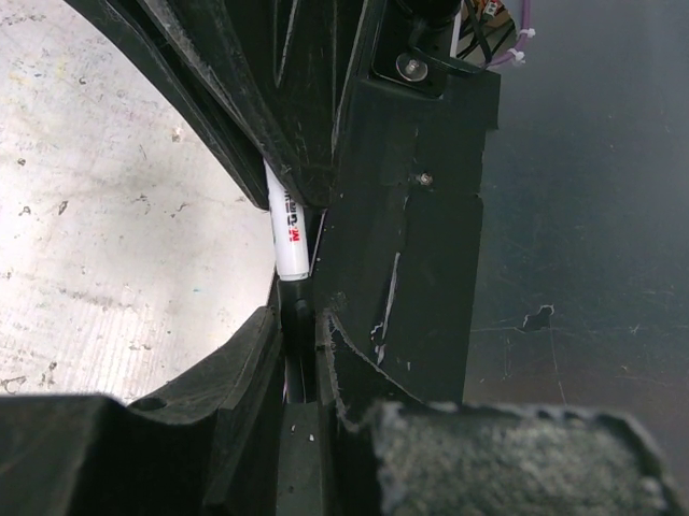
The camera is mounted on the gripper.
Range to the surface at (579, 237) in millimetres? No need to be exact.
432 mm
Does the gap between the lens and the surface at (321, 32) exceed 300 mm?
No
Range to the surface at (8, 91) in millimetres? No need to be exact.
323 mm
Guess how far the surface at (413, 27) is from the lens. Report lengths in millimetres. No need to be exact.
427 mm
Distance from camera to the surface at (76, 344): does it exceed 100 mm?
Yes
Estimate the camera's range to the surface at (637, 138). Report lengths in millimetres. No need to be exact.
482 mm
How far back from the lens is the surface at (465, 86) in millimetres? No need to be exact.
439 mm
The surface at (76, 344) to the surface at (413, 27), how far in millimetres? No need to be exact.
382 mm
